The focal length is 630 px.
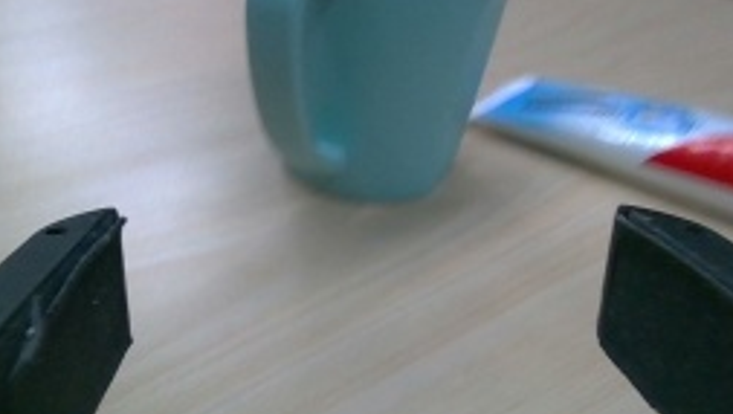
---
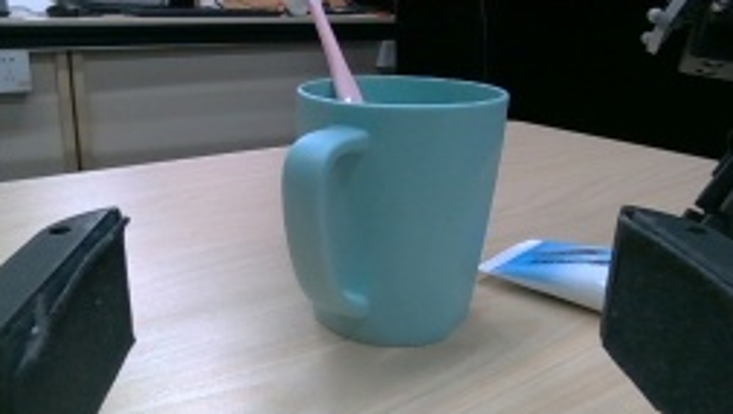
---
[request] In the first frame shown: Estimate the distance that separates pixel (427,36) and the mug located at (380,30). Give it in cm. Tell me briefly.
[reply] I'd say 1.4 centimeters.
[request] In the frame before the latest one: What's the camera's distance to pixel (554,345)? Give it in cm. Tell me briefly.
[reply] It's about 18.3 centimeters away.
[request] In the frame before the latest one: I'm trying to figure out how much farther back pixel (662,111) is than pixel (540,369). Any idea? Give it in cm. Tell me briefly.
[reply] Pixel (662,111) is 8.9 centimeters farther back.
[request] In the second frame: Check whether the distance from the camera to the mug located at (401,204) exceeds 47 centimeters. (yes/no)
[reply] No.
